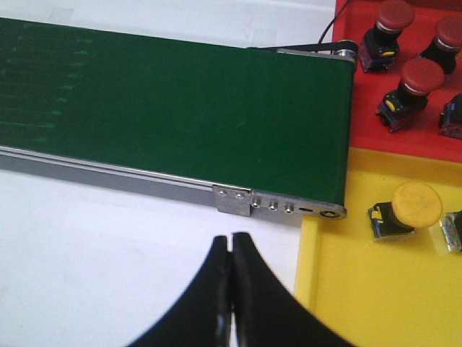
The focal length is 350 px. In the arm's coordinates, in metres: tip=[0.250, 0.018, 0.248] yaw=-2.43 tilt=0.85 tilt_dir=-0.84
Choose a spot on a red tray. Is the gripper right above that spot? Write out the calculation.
Red tray: pixel (375, 141)
Going straight down, the gripper lands at: (245, 322)
Offset right in the image ≈ 0.136 m
Offset up in the image ≈ 0.159 m
Image right, in the arm's axes = (cos(yaw), sin(yaw)) = (cos(-2.43), sin(-2.43)) = (-0.757, -0.653)
Image up, in the arm's axes = (-sin(yaw), cos(yaw)) = (0.653, -0.757)
Move = offset right × image right + offset up × image up = 0.136 × (-0.757, -0.653) + 0.159 × (0.653, -0.757) = (0.001, -0.209) m
Goal = tip + move = (0.250, 0.018) + (0.001, -0.209) = (0.251, -0.191) m
Distance to move = √(0.001² + (-0.209)²) = 0.209 m
Lined up (within 0.02 m)? 0.209 ≥ 0.02, so no
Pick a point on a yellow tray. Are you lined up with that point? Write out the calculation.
Yellow tray: pixel (375, 290)
Going straight down, the gripper lands at: (245, 322)
Offset right in the image ≈ 0.119 m
Offset up in the image ≈ 0.025 m
Image right, in the arm's axes = (cos(yaw), sin(yaw)) = (cos(-2.43), sin(-2.43)) = (-0.757, -0.653)
Image up, in the arm's axes = (-sin(yaw), cos(yaw)) = (0.653, -0.757)
Move = offset right × image right + offset up × image up = 0.119 × (-0.757, -0.653) + 0.025 × (0.653, -0.757) = (-0.074, -0.097) m
Goal = tip + move = (0.250, 0.018) + (-0.074, -0.097) = (0.176, -0.079) m
Distance to move = √((-0.074)² + (-0.097)²) = 0.122 m
Lined up (within 0.02 m)? 0.122 ≥ 0.02, so no
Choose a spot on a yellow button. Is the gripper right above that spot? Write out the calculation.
Yellow button: pixel (415, 204)
Going straight down, the gripper lands at: (245, 322)
Offset right in the image ≈ 0.137 m
Offset up in the image ≈ 0.076 m
Image right, in the arm's axes = (cos(yaw), sin(yaw)) = (cos(-2.43), sin(-2.43)) = (-0.757, -0.653)
Image up, in the arm's axes = (-sin(yaw), cos(yaw)) = (0.653, -0.757)
Move = offset right × image right + offset up × image up = 0.137 × (-0.757, -0.653) + 0.076 × (0.653, -0.757) = (-0.054, -0.147) m
Goal = tip + move = (0.250, 0.018) + (-0.054, -0.147) = (0.196, -0.129) m
Distance to move = √((-0.054)² + (-0.147)²) = 0.157 m
Lined up (within 0.02 m)? 0.157 ≥ 0.02, so no
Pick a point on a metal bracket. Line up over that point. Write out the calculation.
Metal bracket: pixel (278, 204)
Going straight down, the gripper lands at: (245, 322)
Offset right in the image ≈ 0.032 m
Offset up in the image ≈ 0.086 m
Image right, in the arm's axes = (cos(yaw), sin(yaw)) = (cos(-2.43), sin(-2.43)) = (-0.757, -0.653)
Image up, in the arm's axes = (-sin(yaw), cos(yaw)) = (0.653, -0.757)
Move = offset right × image right + offset up × image up = 0.032 × (-0.757, -0.653) + 0.086 × (0.653, -0.757) = (0.032, -0.086) m
Goal = tip + move = (0.250, 0.018) + (0.032, -0.086) = (0.282, -0.068) m
Distance to move = √(0.032² + (-0.086)²) = 0.092 m
Lined up before the move (within 0.02 m)? 0.092 ≥ 0.02, so no
